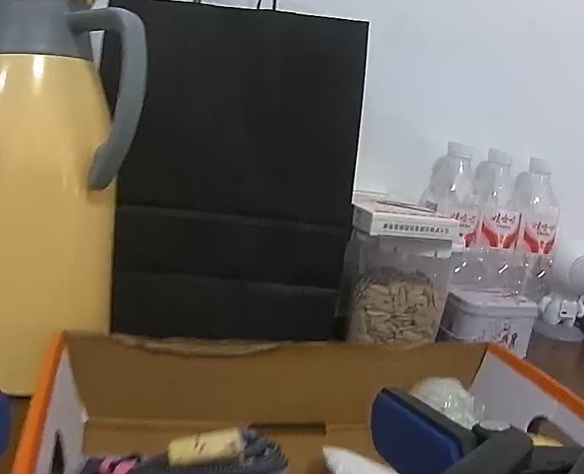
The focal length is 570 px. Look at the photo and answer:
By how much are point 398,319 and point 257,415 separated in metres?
0.233

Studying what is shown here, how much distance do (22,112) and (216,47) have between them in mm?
222

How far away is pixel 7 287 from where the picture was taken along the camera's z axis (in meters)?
0.360

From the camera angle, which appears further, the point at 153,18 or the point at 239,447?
the point at 153,18

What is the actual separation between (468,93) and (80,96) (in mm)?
495

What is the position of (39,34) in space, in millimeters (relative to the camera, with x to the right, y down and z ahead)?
(-175, -147, 357)

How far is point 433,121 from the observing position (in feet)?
2.239

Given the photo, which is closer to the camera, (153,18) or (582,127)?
(153,18)

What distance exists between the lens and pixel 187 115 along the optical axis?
0.519 metres

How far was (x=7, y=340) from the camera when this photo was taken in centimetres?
36.5

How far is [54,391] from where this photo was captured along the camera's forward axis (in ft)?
0.902

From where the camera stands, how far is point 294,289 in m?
0.559

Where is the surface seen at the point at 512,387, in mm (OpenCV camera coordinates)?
(170, 110, 396)

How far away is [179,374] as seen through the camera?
366mm

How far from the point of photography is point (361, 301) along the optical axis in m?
0.572

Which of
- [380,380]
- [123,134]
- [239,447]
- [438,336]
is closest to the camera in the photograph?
[239,447]

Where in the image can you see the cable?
(206, 472)

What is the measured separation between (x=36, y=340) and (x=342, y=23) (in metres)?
0.391
